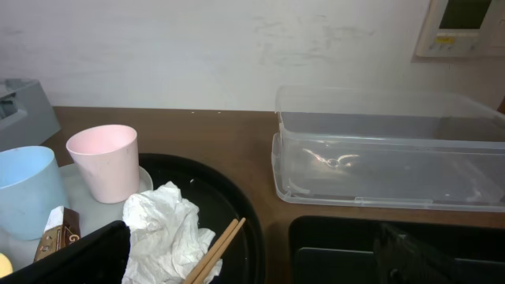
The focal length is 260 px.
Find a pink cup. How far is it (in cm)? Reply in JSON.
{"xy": [116, 162], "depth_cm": 29.7}
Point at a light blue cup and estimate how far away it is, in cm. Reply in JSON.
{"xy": [32, 189], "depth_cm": 25.1}
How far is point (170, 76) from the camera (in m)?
0.60
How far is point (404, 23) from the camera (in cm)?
52.2
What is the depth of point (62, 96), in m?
0.63
